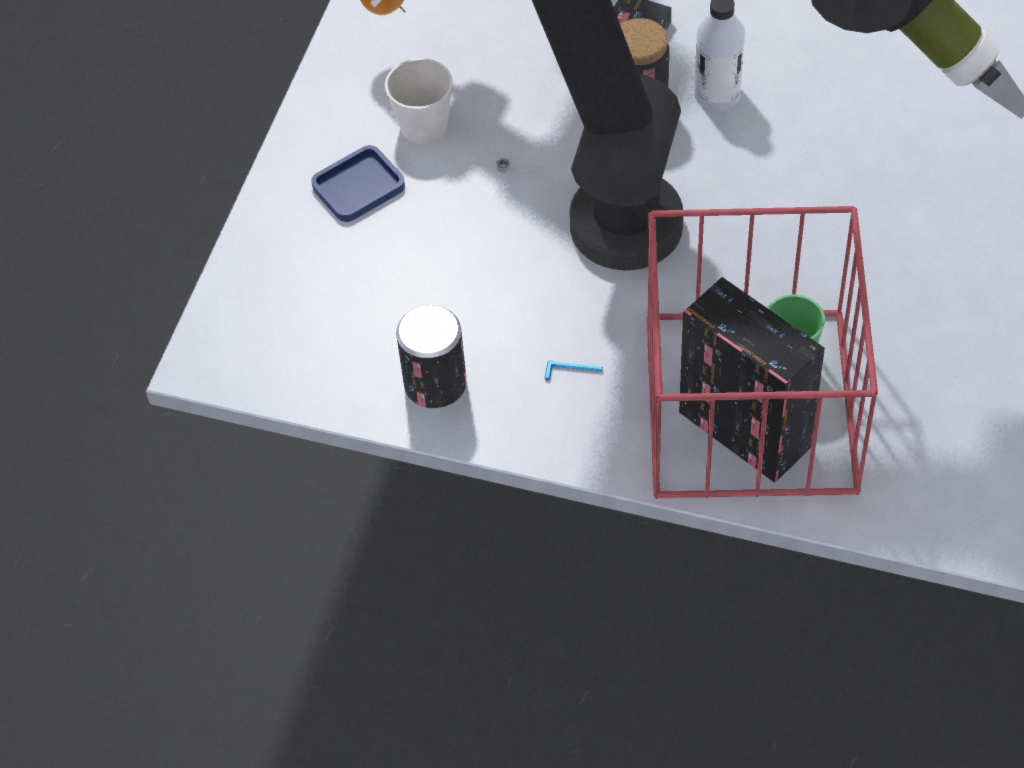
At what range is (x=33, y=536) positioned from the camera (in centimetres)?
321.6

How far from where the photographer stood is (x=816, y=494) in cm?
235.7

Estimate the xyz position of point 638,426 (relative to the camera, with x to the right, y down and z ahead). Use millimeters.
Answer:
(146, 49, 2425)

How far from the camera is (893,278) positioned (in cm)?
253.1

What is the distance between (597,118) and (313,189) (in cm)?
43.8

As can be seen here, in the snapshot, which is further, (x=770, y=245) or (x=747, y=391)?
(x=770, y=245)

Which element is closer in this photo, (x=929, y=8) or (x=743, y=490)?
(x=929, y=8)

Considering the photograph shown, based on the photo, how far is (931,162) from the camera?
8.634 ft

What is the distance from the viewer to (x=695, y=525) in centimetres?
237.3

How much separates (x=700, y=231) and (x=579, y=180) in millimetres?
169

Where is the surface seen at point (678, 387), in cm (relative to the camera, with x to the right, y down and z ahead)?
(19.4, 0.4, 245.4)

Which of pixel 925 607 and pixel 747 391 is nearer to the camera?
pixel 747 391

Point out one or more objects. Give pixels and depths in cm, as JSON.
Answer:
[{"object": "hex key", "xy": [569, 366], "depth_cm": 247.2}, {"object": "box", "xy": [749, 362], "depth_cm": 223.9}]

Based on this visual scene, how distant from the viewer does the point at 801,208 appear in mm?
2339

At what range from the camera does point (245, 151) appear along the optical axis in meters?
3.642

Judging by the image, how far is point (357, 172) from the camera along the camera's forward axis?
8.723 ft

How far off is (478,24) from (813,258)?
58.0 centimetres

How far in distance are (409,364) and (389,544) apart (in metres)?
0.838
